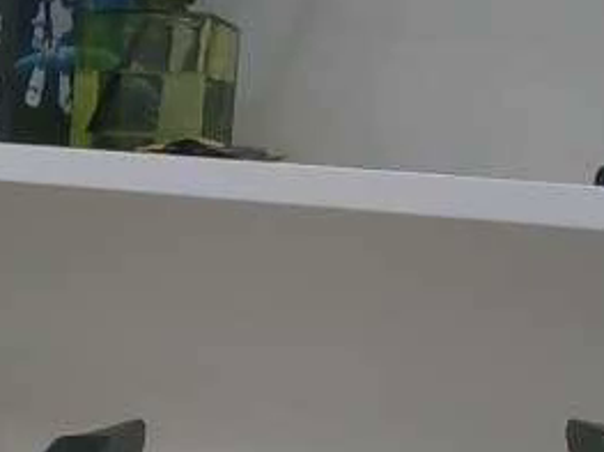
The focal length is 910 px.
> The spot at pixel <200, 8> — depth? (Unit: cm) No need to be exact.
65
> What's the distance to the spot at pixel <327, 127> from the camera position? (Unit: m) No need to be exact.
0.63
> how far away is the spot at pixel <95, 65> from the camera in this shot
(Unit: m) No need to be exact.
0.54
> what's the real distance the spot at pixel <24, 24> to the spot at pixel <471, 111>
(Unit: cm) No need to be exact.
29
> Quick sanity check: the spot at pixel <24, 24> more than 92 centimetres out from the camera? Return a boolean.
False
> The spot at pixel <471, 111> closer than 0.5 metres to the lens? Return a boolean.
False
